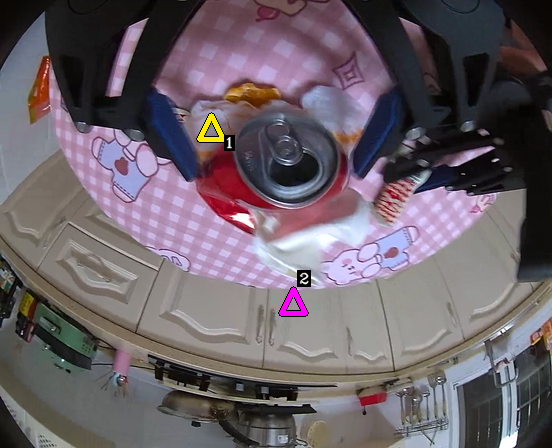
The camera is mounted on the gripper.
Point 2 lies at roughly 32.7 inches from the camera.
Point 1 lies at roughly 4.5 inches from the camera.
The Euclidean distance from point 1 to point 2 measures 31.3 inches.
